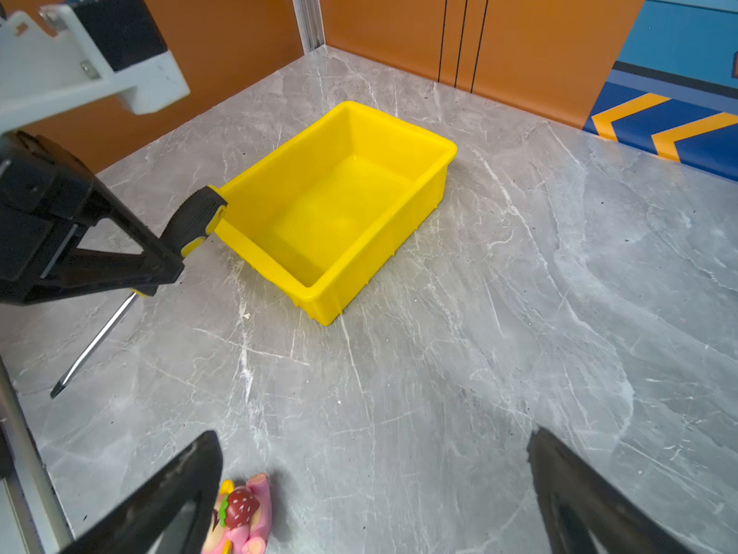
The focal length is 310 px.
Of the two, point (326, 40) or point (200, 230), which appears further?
point (326, 40)

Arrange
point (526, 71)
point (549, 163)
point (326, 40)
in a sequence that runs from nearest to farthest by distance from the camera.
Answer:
point (549, 163), point (526, 71), point (326, 40)

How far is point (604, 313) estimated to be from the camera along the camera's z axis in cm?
30.6

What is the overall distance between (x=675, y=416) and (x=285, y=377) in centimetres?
33.6

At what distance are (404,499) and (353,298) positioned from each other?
0.17 m

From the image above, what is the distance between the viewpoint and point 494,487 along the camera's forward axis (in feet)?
0.79

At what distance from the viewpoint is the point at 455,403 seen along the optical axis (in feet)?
0.91

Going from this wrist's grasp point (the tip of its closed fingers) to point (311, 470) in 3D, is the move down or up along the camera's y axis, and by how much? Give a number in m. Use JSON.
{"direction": "down", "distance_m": 0.100}

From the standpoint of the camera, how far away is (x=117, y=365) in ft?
1.07

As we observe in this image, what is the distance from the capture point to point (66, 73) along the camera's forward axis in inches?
5.60

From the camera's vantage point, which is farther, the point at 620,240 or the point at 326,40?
the point at 326,40

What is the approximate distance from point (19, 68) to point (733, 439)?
0.49 metres

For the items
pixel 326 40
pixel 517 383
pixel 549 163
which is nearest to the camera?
pixel 517 383

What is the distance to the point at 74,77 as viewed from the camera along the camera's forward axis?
145 mm

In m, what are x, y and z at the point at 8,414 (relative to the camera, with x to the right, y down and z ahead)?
(-0.347, 0.124, 0.311)

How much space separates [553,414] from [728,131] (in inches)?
17.03

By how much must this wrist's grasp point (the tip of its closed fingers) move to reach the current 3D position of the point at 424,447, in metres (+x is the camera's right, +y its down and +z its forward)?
(0.045, 0.084, 0.165)

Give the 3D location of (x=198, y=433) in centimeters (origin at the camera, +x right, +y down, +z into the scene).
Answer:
(-15.1, 12.9, 28.3)

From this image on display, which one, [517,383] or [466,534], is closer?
[466,534]

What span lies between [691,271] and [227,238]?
48.0 cm

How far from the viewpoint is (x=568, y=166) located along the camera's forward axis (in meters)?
0.42

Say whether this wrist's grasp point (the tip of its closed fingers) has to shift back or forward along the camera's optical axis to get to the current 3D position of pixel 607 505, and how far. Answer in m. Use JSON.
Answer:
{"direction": "back", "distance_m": 0.031}

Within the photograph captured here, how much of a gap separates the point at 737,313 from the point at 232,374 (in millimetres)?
492

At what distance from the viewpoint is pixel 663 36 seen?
1.207ft

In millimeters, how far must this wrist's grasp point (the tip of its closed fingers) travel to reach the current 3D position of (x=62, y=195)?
174

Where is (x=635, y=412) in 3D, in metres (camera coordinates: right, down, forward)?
(0.224, 0.105, 0.259)

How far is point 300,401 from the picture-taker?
0.949ft
